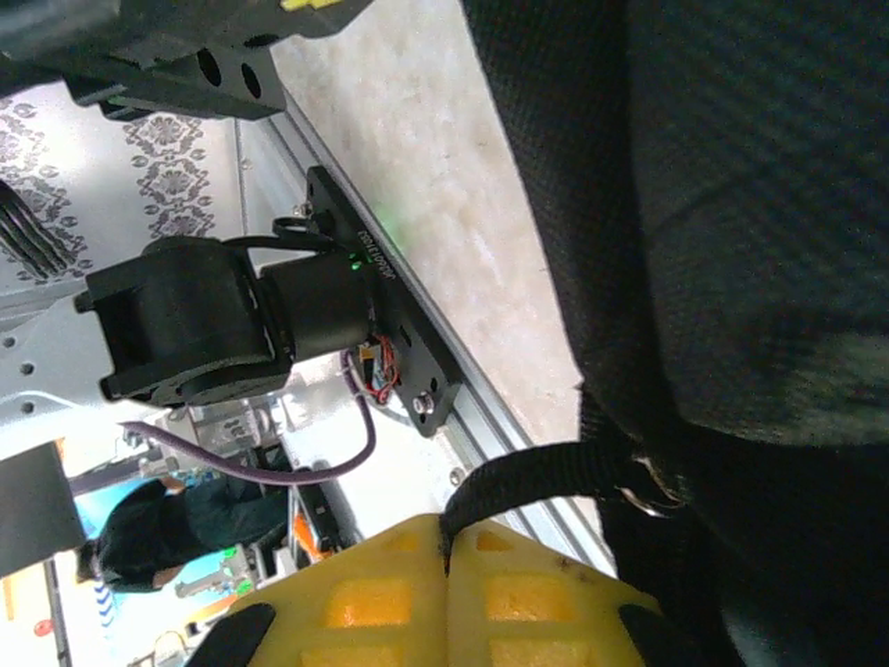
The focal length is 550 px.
Question: Based on the wrist camera, what up or down move of the end effector aligns it with the bag seen at (750, 209)?
Answer: up 62 millimetres

Question: Do the fingers need to come up or go down in the wrist cam's view to aim at the black webbing strap seen at (549, 480)?
Answer: up

